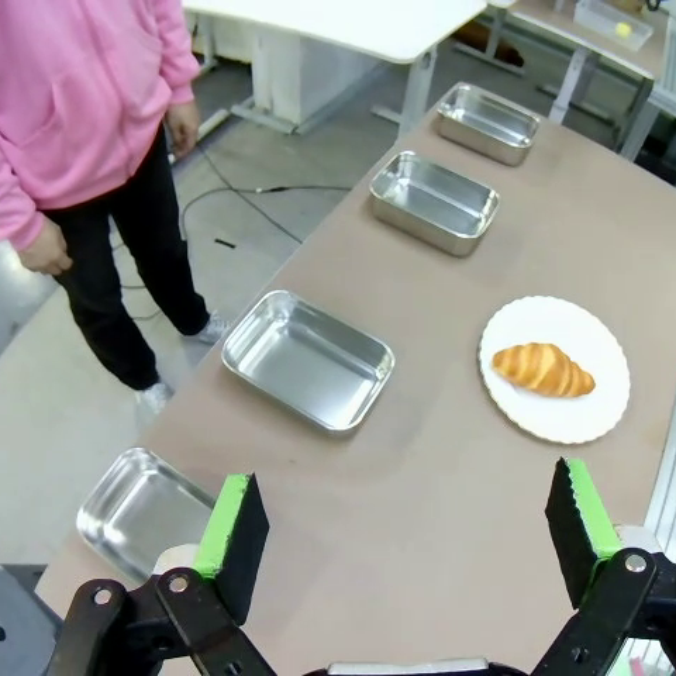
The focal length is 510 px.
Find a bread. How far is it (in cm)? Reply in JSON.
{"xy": [538, 366], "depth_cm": 62.5}
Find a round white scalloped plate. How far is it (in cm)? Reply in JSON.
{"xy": [534, 317], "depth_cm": 70.0}
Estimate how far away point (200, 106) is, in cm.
222.9
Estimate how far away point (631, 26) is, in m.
1.426
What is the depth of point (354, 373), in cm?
63.8
